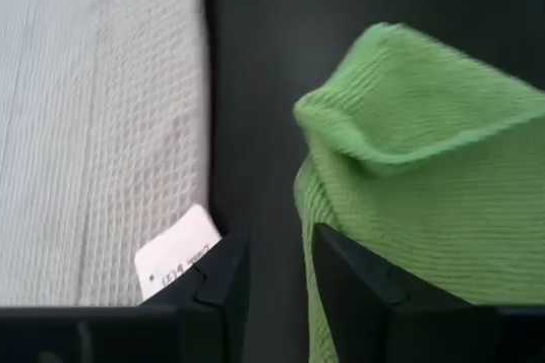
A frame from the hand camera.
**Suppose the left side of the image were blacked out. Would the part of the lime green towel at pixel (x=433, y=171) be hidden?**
no

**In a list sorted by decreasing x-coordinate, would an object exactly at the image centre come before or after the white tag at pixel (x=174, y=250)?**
before

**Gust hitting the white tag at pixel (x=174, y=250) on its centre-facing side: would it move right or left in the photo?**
left

